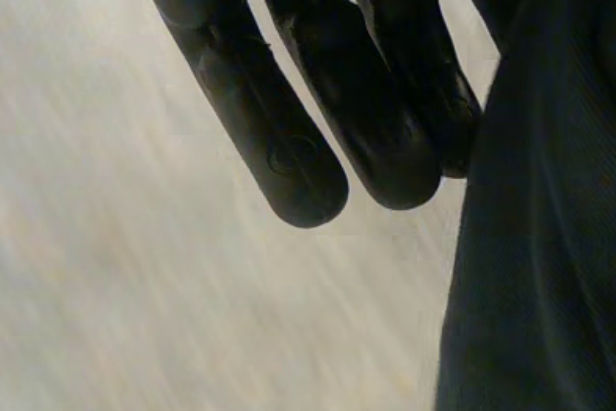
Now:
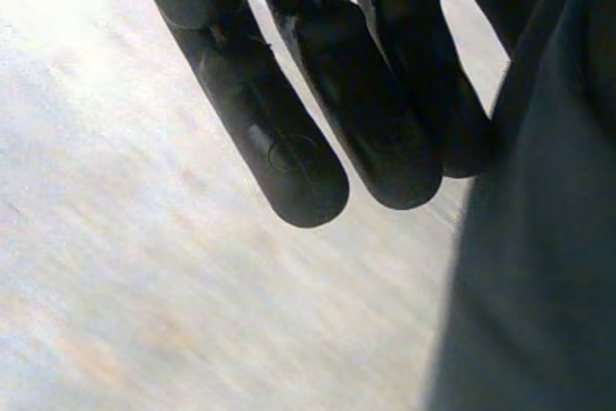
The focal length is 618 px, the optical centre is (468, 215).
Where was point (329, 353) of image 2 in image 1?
[257, 301]
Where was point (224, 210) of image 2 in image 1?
[197, 148]
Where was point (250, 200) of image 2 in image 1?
[223, 145]
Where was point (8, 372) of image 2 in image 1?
out of view
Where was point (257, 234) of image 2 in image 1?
[221, 178]
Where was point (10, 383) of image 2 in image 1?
out of view
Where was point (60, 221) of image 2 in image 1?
[38, 113]
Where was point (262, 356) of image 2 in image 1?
[195, 288]
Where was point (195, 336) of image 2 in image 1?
[138, 253]
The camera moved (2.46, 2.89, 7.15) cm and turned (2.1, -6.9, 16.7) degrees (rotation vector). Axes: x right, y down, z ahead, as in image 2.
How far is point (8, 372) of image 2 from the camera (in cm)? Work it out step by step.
In image 1: out of view, so can't triangulate
Depth ~ 51.1 cm
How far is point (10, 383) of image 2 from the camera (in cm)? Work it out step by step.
In image 1: out of view, so can't triangulate
Depth ~ 51.0 cm
